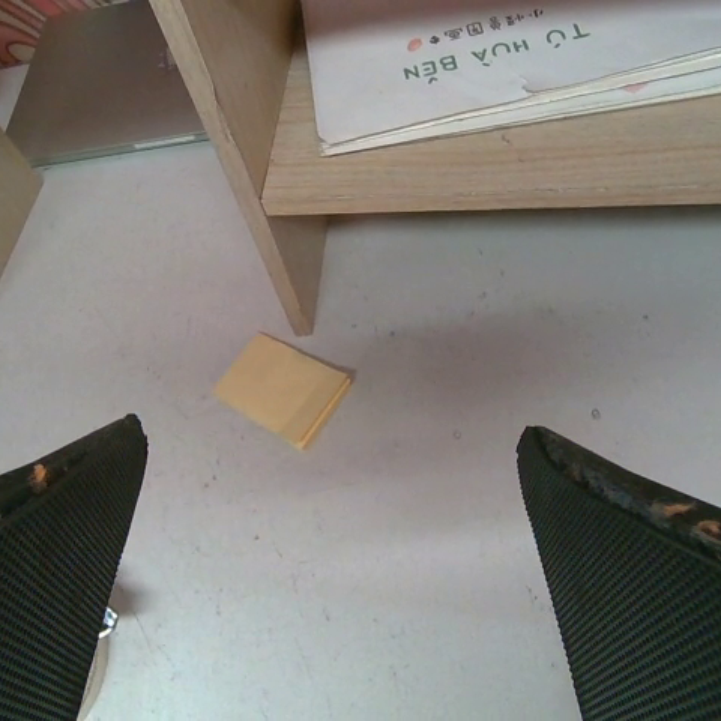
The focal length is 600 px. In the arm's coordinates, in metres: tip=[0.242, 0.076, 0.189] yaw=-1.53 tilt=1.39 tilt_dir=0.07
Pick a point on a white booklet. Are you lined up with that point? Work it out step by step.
White booklet: pixel (404, 71)
Spot straight below the gripper: (393, 572)
Error right in the image ≈ 0.024 m
Error up in the image ≈ 0.200 m
Image right, in the arm's axes = (cos(yaw), sin(yaw)) = (cos(-1.53), sin(-1.53)) = (0.041, -0.999)
Image up, in the arm's axes = (-sin(yaw), cos(yaw)) = (0.999, 0.041)
Move = error right · image right + error up · image up = 0.024 · (0.041, -0.999) + 0.200 · (0.999, 0.041) = (0.201, -0.016) m
New position = tip + move = (0.242, 0.076) + (0.201, -0.016) = (0.443, 0.060) m
Distance to move = √(0.201² + (-0.016)²) = 0.202 m
Lined up (within 0.02 m)? 0.202 ≥ 0.02, so no
